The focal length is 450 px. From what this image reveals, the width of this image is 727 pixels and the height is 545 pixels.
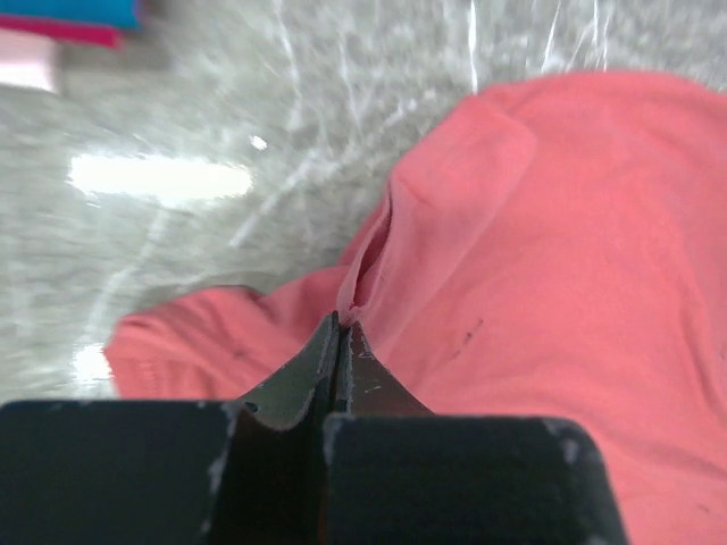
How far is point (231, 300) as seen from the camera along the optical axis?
272 millimetres

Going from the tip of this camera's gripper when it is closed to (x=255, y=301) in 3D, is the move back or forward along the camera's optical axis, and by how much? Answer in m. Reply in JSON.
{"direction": "forward", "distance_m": 0.127}

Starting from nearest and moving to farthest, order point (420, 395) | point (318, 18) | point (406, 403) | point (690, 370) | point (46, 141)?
point (406, 403) → point (46, 141) → point (318, 18) → point (420, 395) → point (690, 370)

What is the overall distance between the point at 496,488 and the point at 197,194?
10.82 inches

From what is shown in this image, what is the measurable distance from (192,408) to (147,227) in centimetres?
26.6

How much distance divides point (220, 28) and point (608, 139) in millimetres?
280

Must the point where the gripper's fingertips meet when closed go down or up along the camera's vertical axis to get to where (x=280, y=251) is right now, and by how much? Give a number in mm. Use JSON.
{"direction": "up", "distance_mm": 33}

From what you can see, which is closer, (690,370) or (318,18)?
(318,18)

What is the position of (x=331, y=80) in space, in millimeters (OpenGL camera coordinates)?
(-20, 125, -282)

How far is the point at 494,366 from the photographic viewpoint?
336mm

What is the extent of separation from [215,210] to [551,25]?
0.875 feet

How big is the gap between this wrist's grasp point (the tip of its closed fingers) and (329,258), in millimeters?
152

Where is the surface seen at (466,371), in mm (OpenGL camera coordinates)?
(78, -72, -330)

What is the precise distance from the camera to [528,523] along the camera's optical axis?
0.095ft

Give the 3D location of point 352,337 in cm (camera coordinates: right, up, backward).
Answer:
(-0.2, -1.7, -12.1)

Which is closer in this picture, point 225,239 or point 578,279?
point 225,239

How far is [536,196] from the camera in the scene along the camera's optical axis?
1.063 feet

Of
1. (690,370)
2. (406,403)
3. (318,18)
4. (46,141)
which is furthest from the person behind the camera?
(690,370)

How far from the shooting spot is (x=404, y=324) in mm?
302

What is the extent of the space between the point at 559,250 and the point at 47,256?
34.3cm

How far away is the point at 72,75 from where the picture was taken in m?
0.248

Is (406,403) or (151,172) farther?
(151,172)

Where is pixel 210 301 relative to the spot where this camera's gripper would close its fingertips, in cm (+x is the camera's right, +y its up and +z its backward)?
(-8.6, 0.2, -12.2)

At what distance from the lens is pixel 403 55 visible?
29.1 cm

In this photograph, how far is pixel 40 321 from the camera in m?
0.263

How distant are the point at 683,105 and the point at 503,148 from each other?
161 mm

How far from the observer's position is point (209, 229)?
0.278 metres
